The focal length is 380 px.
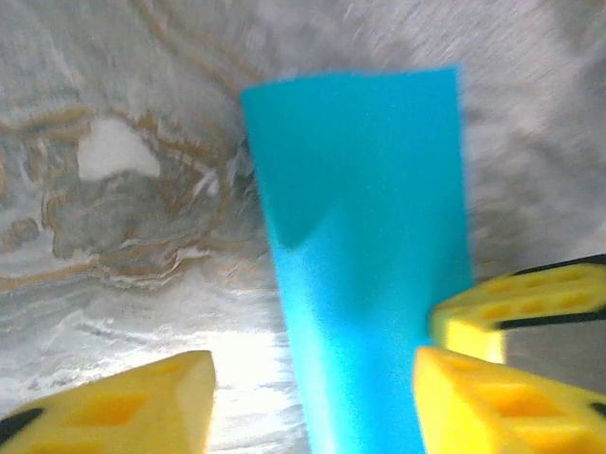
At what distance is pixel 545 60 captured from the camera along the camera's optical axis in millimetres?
150

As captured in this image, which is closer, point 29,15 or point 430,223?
point 29,15

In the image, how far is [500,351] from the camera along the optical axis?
0.383 feet

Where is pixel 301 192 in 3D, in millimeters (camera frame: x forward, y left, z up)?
(124, 0, 11)

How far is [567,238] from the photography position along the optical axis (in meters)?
0.174

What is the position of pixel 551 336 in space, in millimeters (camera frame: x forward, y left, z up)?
(108, -73, -32)

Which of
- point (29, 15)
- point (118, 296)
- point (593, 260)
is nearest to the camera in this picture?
point (29, 15)

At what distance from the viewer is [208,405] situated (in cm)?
8.8

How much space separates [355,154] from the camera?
128 mm

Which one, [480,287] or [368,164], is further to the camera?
[480,287]

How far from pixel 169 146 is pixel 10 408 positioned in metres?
0.092

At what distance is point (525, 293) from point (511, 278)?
0.71 inches

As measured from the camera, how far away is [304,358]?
0.457 ft

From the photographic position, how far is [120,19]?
10.2 centimetres

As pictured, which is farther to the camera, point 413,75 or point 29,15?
point 413,75

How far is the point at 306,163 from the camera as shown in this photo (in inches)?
4.83

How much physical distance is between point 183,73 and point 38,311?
82mm

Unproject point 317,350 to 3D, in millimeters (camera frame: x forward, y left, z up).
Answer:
(138, -5, -45)

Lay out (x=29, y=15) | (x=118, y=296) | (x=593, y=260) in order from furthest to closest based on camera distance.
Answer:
(x=593, y=260) → (x=118, y=296) → (x=29, y=15)

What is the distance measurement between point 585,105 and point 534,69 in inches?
1.35

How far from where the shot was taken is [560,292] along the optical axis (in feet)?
0.406

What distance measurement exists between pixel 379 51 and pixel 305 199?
57mm

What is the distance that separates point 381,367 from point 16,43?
15.6cm
